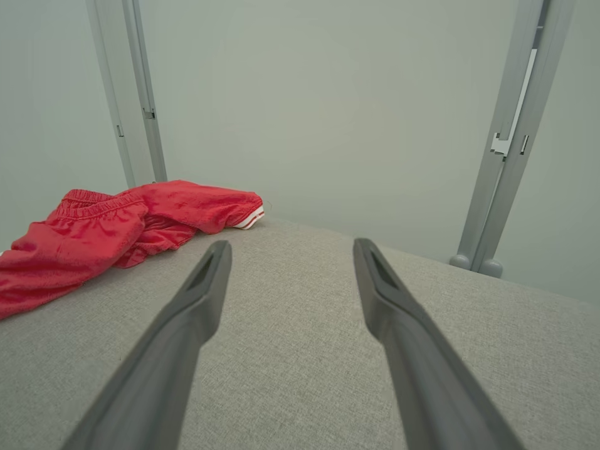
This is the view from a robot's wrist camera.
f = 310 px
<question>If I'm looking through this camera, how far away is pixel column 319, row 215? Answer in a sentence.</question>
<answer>Its depth is about 0.745 m.</answer>
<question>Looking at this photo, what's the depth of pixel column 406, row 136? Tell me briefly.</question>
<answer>Approximately 0.590 m.</answer>
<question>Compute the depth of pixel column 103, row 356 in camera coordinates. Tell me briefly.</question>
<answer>Maybe 0.240 m.</answer>
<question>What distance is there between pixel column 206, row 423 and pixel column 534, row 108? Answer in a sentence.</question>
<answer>They're about 0.608 m apart.</answer>
